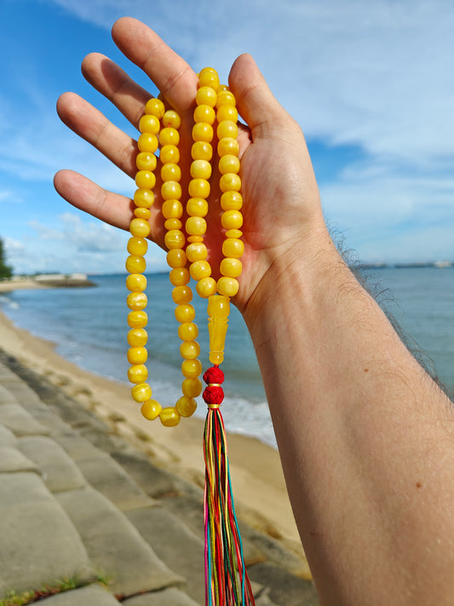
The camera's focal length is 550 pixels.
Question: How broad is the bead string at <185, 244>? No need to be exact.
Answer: roughly 7 centimeters

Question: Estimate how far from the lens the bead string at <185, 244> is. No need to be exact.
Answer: roughly 37 centimeters

